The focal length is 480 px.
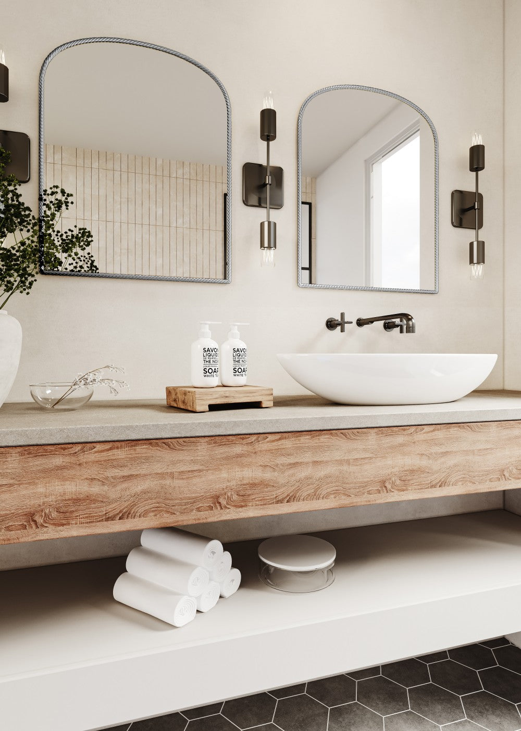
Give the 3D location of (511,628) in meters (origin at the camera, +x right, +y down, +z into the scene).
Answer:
(0.65, 0.68, 1.23)

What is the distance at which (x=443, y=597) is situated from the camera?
1.18 meters

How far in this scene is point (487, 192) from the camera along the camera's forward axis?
198cm

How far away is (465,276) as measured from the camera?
1.94 metres

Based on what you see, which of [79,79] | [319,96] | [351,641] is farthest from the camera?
[319,96]

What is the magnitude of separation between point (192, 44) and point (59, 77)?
446mm

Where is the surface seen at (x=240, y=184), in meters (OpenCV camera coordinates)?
(-0.07, -0.62, 1.63)

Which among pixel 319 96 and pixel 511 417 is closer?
pixel 511 417

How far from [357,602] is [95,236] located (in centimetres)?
127

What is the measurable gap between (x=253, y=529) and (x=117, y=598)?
57 centimetres

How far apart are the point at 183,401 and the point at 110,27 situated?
121 cm

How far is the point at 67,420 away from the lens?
3.30 feet

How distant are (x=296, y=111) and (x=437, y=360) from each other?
105 cm

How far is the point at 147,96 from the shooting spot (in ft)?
5.02

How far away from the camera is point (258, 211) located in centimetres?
165

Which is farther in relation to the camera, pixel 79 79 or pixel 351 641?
pixel 79 79

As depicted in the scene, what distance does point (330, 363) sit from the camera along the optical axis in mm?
1248

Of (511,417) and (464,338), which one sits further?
(464,338)

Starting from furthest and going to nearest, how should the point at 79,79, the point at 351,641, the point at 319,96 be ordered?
the point at 319,96
the point at 79,79
the point at 351,641

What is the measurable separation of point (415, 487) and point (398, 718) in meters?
0.73

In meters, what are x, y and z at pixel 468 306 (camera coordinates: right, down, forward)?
(0.84, -0.24, 1.94)

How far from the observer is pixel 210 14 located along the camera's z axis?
1587 mm

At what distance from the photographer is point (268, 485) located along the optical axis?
1.05 meters
